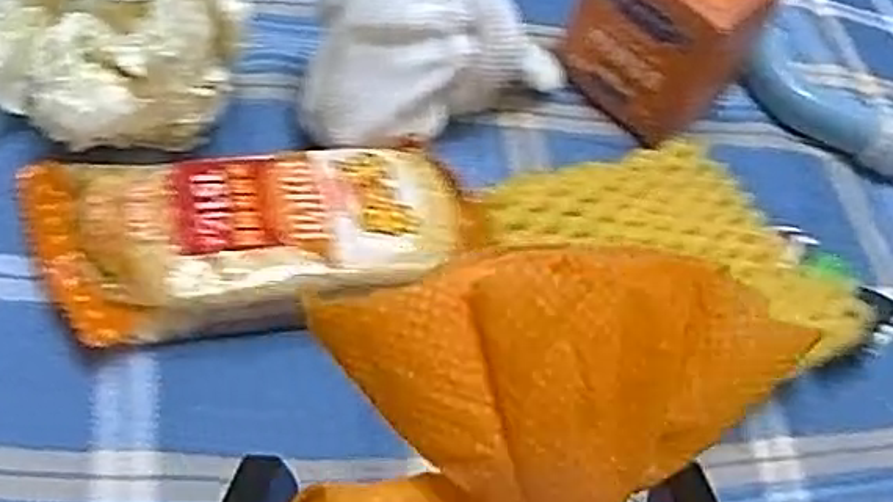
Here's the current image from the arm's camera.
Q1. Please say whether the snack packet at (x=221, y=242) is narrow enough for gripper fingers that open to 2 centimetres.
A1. No

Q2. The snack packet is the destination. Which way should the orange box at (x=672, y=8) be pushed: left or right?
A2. Left

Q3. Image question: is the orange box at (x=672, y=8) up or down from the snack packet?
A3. Up

